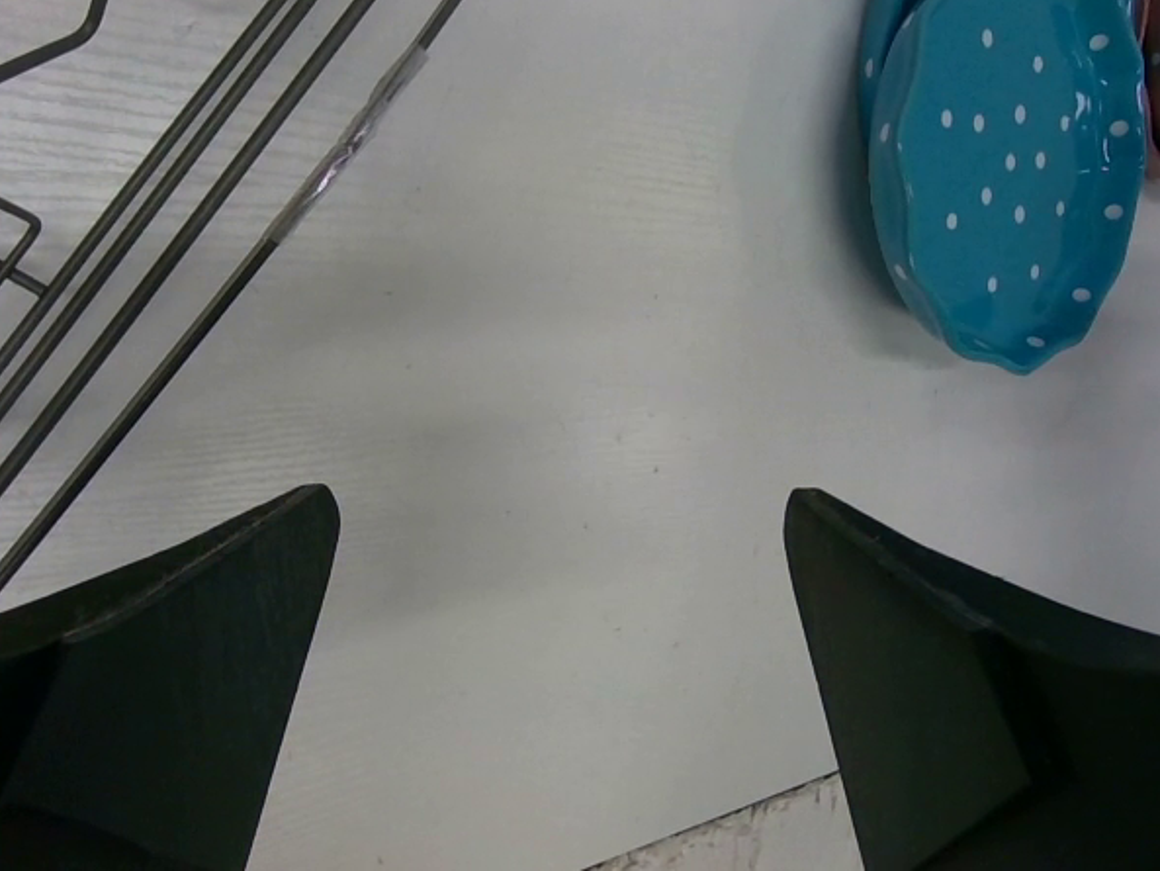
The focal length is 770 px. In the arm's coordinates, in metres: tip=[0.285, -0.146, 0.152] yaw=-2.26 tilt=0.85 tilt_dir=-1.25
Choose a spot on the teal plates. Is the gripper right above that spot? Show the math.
Teal plates: pixel (1008, 147)
Spot straight below the gripper: (369, 397)
Error right in the picture: about 0.288 m
Error up in the picture: about 0.100 m
Picture right, in the arm's axes = (cos(yaw), sin(yaw)) = (cos(-2.26), sin(-2.26)) = (-0.636, -0.772)
Picture up, in the arm's axes = (-sin(yaw), cos(yaw)) = (0.772, -0.636)
Move = error right * picture right + error up * picture up = 0.288 * (-0.636, -0.772) + 0.100 * (0.772, -0.636) = (-0.106, -0.286) m
New position = tip + move = (0.285, -0.146) + (-0.106, -0.286) = (0.179, -0.432) m
Length of the move = sqrt((-0.106)^2 + (-0.286)^2) = 0.305 m
Lined up (within 0.02 m)? 0.305 >= 0.02, so no
